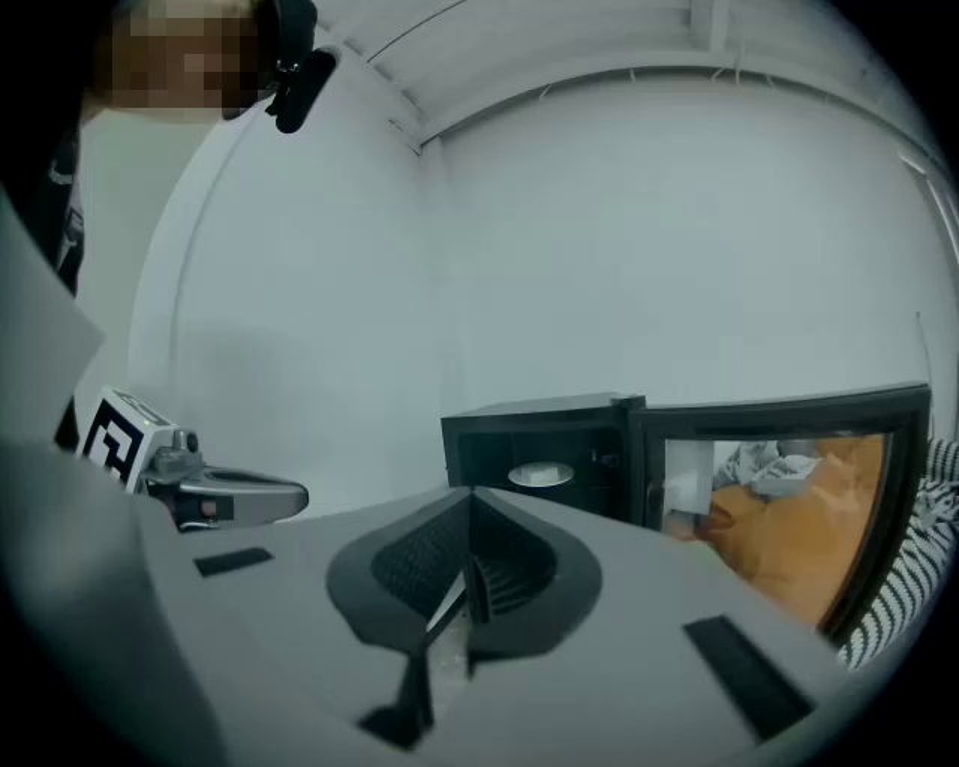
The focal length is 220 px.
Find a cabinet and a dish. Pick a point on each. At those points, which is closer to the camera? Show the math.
Cabinet: at (517, 427), depth ≈ 41.2 cm
Dish: at (541, 477), depth ≈ 48.1 cm
Depths: 41.2 < 48.1
Closer to the camera: cabinet
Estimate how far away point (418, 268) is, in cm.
101.0
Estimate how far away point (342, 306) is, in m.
0.667
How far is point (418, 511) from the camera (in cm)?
8.3
